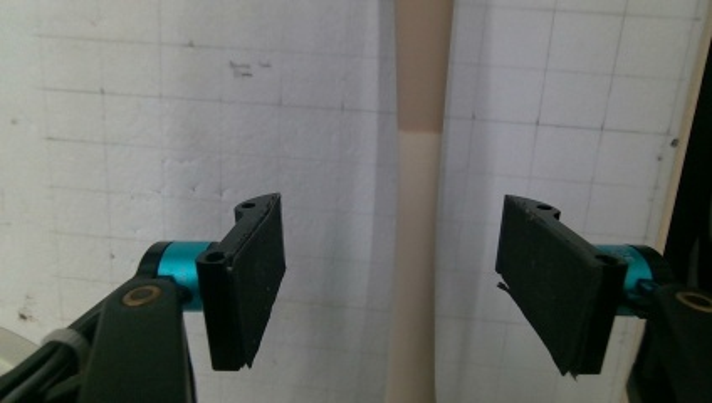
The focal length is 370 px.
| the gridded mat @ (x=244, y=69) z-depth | 13.6 cm |
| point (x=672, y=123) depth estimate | 13.1 cm |
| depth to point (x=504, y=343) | 15.0 cm |
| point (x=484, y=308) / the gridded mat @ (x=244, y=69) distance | 13.3 cm |
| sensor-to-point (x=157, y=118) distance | 14.1 cm |
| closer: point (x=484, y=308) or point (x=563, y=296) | point (x=563, y=296) |
